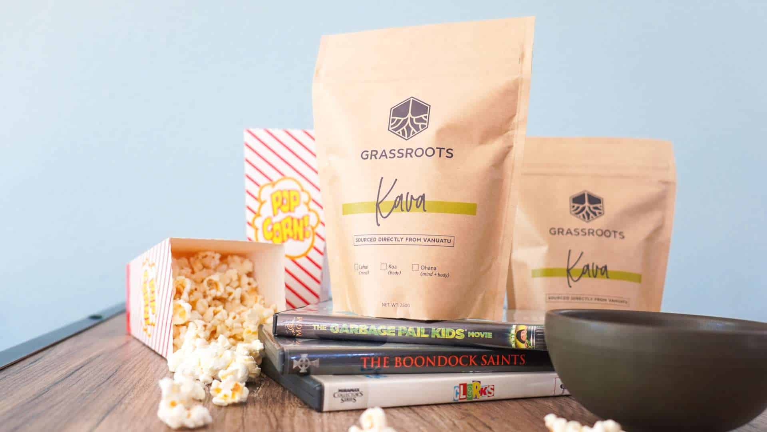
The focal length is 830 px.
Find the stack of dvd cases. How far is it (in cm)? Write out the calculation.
Location: (406, 359)
Opposite edges: (264, 357), (551, 366)
Size in pixels = sqrt((551 - 264)**2 + (366 - 357)**2) = 287 px
Physical size ~ 19.0 cm
Distance from the camera = focal length * physical size / size in pixels = 830 * 19.0 / 287 = 54.9 cm
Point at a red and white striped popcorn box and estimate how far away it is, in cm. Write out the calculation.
Location: (287, 206)
Opposite edges: (269, 129), (309, 303)
Size in pixels = sqrt((309 - 269)**2 + (303 - 129)**2) = 179 px
Physical size ~ 16.4 cm
Distance from the camera = focal length * physical size / size in pixels = 830 * 16.4 / 179 = 76.0 cm
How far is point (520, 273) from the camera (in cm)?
77.7
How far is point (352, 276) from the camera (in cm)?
61.6
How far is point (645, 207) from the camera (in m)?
0.768
